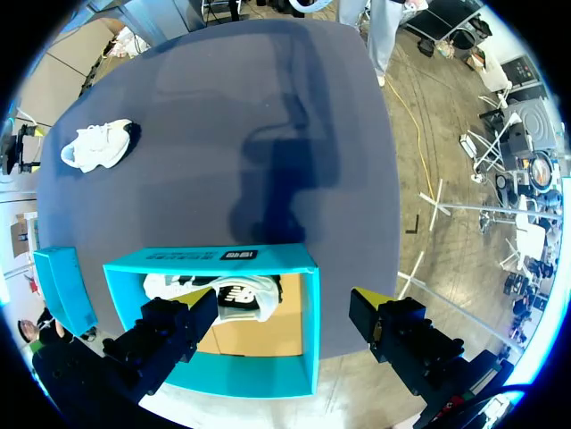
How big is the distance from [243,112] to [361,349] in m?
0.664

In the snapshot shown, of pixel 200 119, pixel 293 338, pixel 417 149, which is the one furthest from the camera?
pixel 417 149

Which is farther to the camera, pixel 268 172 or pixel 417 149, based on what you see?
pixel 417 149

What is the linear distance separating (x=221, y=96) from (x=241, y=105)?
54 millimetres

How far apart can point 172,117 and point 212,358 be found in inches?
23.27

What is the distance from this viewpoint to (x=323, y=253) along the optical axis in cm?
37.0

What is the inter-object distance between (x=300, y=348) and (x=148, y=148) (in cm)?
59.8

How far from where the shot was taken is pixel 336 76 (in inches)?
13.35

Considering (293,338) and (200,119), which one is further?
(293,338)

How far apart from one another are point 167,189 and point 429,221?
66.60 inches

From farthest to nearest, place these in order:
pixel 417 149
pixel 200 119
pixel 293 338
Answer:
pixel 417 149 > pixel 293 338 > pixel 200 119

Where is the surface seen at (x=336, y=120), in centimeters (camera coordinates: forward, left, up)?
(34.9, -11.1, 20.8)

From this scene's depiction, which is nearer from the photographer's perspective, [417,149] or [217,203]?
[217,203]

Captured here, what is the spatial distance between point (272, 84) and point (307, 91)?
7.8 cm

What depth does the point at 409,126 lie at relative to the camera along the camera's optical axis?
1142 mm

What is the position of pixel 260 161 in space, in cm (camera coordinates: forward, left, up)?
(35.0, 4.4, 11.1)

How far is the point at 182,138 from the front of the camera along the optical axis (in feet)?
1.108

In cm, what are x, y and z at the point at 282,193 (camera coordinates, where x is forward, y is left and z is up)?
(35.7, 0.3, 4.8)

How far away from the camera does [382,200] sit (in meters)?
0.367

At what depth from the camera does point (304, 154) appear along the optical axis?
353 mm

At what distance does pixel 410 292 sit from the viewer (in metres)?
1.266

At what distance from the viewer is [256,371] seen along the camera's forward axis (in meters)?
0.329

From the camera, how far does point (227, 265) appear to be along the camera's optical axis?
0.798 ft
